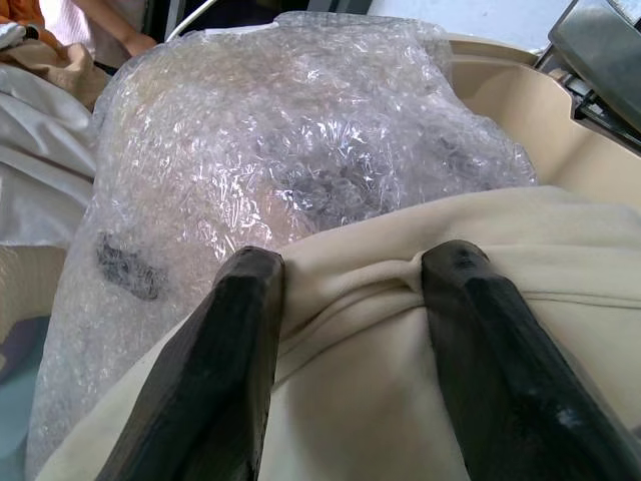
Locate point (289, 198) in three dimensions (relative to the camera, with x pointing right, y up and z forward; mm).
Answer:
(-9, 11, 126)

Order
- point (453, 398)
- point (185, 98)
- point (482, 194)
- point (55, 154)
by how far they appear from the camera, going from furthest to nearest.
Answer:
point (55, 154) > point (185, 98) > point (482, 194) > point (453, 398)

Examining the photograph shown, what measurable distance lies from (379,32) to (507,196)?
0.381 feet

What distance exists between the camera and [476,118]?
0.16 metres

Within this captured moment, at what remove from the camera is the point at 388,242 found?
10.2 centimetres

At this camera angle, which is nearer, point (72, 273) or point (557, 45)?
point (72, 273)

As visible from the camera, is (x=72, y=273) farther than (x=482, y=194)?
Yes

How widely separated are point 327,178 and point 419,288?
48 millimetres

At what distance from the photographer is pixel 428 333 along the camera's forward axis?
3.75 inches

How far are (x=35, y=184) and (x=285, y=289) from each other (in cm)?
34.0

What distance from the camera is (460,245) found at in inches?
3.91

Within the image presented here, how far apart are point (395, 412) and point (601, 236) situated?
69mm

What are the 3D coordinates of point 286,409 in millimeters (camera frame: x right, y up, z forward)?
(-8, -41, 94)

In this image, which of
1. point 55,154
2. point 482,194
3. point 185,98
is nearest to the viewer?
point 482,194

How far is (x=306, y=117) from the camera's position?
0.469 feet

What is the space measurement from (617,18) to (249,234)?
1.246 feet

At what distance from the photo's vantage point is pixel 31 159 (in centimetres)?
34.2

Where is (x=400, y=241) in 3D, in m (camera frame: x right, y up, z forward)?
(0.020, -0.002, 0.103)

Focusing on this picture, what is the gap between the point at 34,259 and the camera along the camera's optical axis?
34.8cm

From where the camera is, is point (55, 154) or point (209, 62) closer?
point (209, 62)

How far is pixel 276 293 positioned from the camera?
0.288ft

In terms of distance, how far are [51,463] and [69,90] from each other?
0.37m

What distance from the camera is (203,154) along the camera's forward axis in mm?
147
